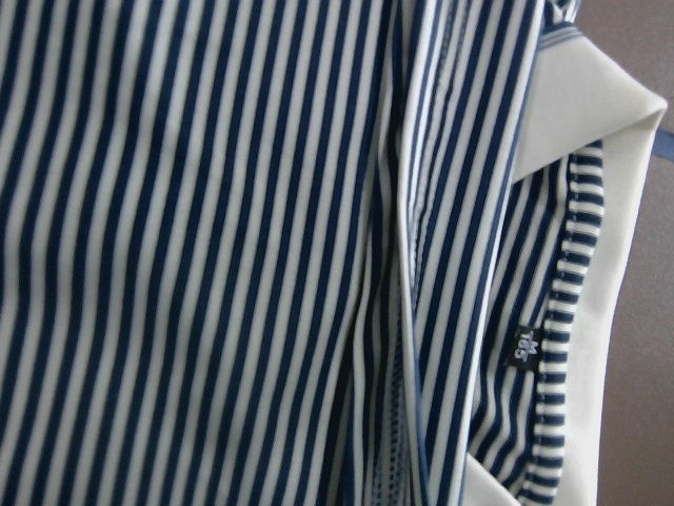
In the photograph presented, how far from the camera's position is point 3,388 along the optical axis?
0.12 metres

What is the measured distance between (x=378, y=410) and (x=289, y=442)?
0.03 metres

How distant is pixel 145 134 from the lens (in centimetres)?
12.6

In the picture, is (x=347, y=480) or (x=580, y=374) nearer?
(x=347, y=480)

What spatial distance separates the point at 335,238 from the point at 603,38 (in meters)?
0.12

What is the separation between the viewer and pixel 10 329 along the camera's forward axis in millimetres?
120

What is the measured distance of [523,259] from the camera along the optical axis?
158mm

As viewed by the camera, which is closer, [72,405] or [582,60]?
[72,405]

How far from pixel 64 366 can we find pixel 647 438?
20.1cm

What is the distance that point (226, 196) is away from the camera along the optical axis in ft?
0.43

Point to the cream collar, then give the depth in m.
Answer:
[606, 116], 0.154 m

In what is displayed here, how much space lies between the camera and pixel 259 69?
0.435 ft

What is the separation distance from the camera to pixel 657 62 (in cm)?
17.8

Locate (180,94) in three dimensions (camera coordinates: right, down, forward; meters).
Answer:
(-0.041, -0.041, 0.127)

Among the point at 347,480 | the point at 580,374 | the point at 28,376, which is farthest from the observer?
the point at 580,374

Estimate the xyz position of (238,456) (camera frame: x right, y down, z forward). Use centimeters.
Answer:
(-2.8, 5.7, 13.6)

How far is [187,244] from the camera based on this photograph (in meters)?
0.13

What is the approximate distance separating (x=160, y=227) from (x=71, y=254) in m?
0.02
